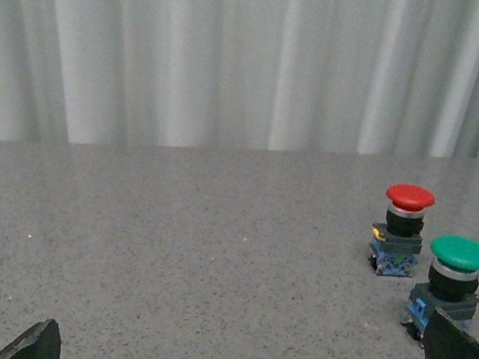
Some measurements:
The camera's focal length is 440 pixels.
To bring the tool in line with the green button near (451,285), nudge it right.
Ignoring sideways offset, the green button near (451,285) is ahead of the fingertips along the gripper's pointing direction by 16 cm.
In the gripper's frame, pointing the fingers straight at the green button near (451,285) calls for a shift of 16 cm to the right and 10 cm down.
